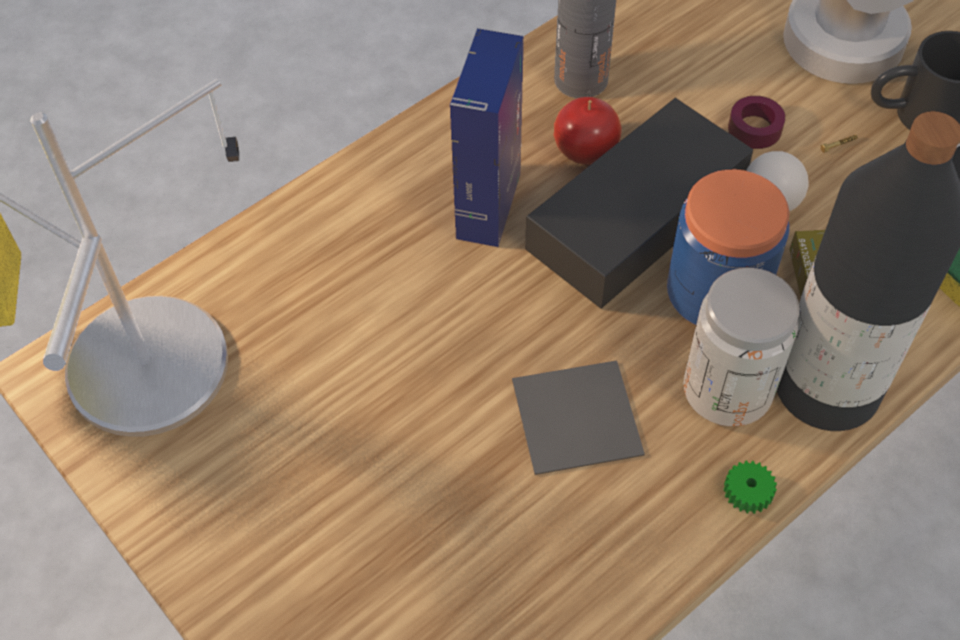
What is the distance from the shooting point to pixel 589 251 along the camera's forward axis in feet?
3.475

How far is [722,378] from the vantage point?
0.961m

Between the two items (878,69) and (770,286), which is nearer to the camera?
(770,286)

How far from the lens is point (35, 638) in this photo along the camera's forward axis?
1.699 m

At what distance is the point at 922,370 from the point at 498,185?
0.387 meters

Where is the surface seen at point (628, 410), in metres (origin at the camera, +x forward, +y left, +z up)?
(1.026, -0.122, -0.074)

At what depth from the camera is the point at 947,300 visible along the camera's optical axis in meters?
1.087

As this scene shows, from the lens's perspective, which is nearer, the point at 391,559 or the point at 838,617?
the point at 391,559

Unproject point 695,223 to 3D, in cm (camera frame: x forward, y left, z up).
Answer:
(98.8, -17.0, 7.6)

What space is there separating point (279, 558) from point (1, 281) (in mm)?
302

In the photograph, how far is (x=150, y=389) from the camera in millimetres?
1030

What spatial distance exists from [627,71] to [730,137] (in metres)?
0.163

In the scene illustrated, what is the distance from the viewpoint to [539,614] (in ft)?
3.064

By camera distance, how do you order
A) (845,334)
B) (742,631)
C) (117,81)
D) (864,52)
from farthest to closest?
(117,81) > (742,631) > (864,52) > (845,334)

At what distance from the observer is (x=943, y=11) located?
4.220 feet

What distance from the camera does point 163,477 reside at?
1.001 m

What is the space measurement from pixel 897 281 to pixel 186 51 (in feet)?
5.757
